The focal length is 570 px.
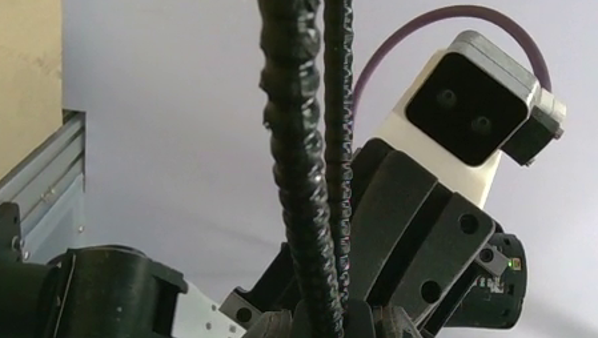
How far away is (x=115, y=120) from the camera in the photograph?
0.69m

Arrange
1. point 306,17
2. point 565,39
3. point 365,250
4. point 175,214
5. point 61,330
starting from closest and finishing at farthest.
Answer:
point 306,17
point 365,250
point 61,330
point 565,39
point 175,214

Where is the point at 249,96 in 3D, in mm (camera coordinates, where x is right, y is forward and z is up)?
(-54, 677, 81)

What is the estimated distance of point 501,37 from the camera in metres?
0.64

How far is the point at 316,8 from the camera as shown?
68mm

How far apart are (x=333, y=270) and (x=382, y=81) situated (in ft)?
1.95

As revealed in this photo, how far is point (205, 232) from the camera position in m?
0.75

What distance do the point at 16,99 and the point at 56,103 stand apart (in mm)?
97

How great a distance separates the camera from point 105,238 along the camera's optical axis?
752 millimetres

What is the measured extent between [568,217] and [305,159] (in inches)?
29.63

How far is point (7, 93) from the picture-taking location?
502mm

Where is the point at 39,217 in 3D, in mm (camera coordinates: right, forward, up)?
(-251, 587, -49)

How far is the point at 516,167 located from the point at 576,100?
0.11 metres

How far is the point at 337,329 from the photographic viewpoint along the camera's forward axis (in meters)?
0.10

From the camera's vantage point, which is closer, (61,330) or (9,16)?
(61,330)

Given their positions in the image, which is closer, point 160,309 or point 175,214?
point 160,309

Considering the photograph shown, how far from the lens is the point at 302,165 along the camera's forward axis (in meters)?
0.08

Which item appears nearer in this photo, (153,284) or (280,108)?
(280,108)

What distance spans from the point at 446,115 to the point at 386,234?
0.06 m

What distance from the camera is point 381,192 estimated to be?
21.1 centimetres

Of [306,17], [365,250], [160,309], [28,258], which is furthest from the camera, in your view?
[28,258]

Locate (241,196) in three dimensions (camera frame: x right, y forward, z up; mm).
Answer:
(-69, 725, -35)
